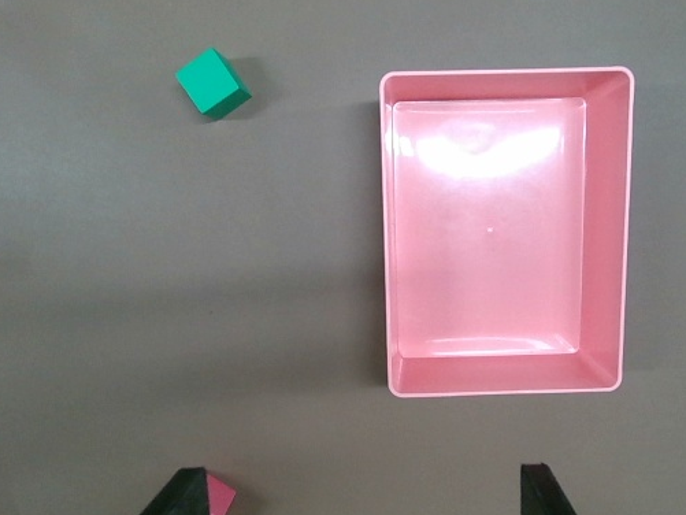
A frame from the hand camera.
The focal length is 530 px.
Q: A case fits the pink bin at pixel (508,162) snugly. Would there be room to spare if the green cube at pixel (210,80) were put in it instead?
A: yes
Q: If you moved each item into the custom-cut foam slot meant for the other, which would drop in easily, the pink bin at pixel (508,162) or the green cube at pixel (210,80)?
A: the green cube
